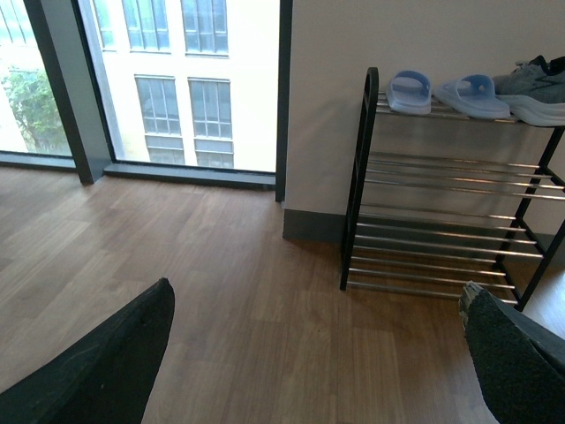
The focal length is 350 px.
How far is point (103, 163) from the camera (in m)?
1.56
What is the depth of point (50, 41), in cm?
125.5
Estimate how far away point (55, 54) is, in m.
1.27
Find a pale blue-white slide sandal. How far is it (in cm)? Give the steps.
Position in the image: (409, 90)
Edges: (386, 91), (430, 93)
Size in the image = sqrt((430 - 386)^2 + (93 - 91)^2) = 44 px
Real size ≈ 9.1 cm
Depth = focal length * real size / size in the image = 350 * 9.1 / 44 = 72.4 cm
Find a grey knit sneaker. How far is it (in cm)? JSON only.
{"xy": [532, 90], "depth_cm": 69.5}
